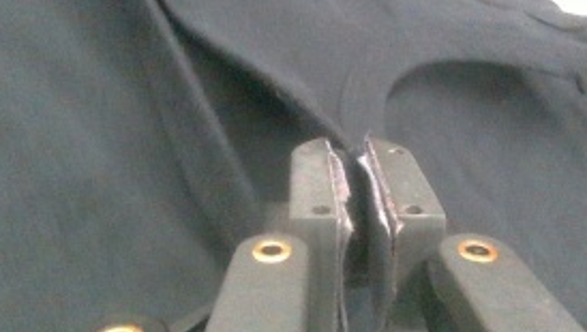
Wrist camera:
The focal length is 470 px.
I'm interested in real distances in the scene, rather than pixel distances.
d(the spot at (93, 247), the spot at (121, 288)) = 0.5 inches
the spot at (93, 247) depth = 4.8 inches
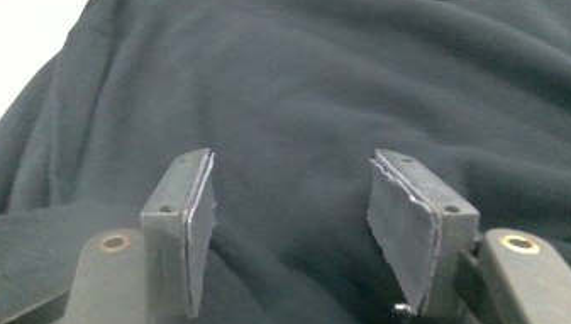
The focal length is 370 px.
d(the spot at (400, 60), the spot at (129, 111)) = 5.6 inches
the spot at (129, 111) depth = 7.3 inches
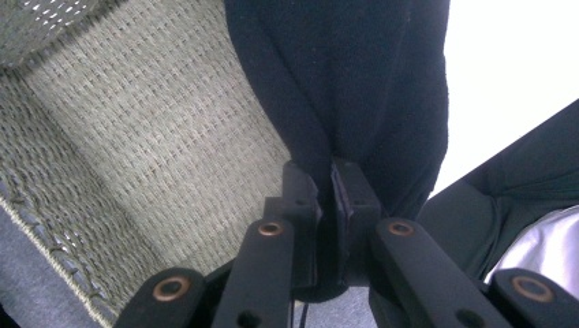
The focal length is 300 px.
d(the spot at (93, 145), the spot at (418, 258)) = 15.5 inches
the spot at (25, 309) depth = 39.5 inches
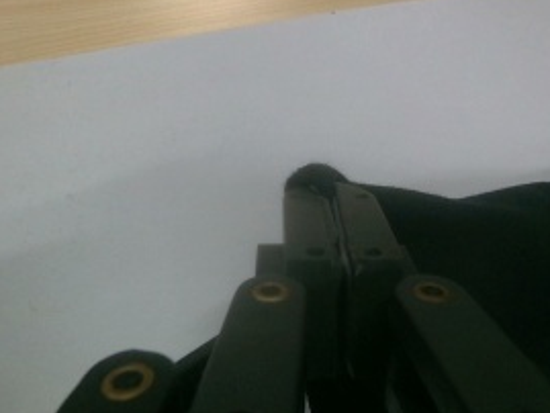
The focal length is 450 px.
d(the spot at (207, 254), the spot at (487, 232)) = 4.4 inches
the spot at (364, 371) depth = 3.2 inches
